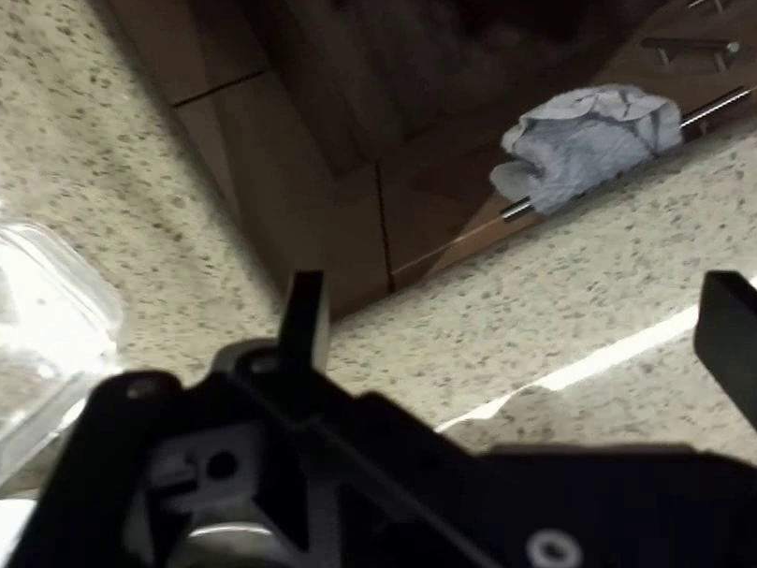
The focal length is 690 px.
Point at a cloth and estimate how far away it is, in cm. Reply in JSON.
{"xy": [598, 129], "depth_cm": 52.3}
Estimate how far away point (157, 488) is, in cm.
9.7
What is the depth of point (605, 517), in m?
0.084
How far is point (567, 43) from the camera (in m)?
1.258
